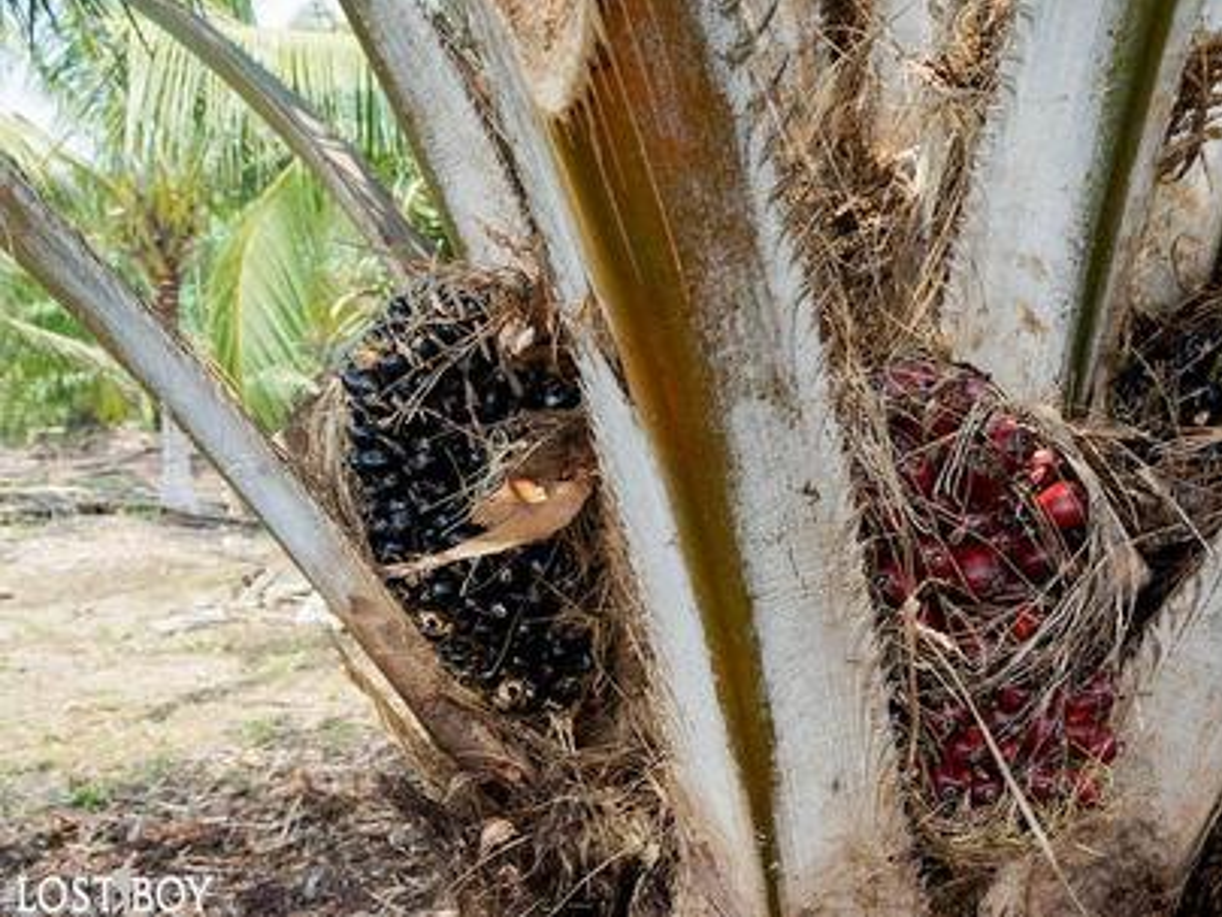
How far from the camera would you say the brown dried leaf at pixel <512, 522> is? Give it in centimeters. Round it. 181 cm
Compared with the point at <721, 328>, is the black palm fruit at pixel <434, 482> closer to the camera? no
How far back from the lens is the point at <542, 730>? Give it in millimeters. 2025 mm
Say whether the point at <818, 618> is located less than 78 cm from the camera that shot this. no
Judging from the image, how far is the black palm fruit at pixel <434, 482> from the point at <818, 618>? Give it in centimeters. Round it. 46 cm
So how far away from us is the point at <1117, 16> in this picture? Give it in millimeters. 1727 mm
